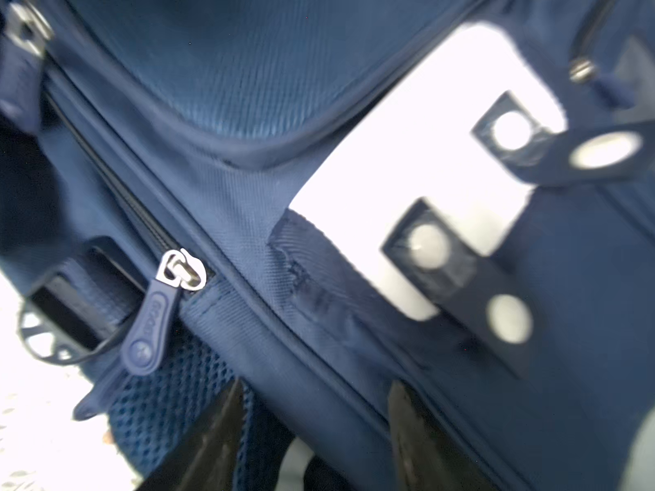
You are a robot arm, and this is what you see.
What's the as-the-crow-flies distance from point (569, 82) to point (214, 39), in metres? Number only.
0.139
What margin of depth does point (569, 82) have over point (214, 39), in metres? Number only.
0.031
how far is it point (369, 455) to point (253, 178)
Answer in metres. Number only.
0.096
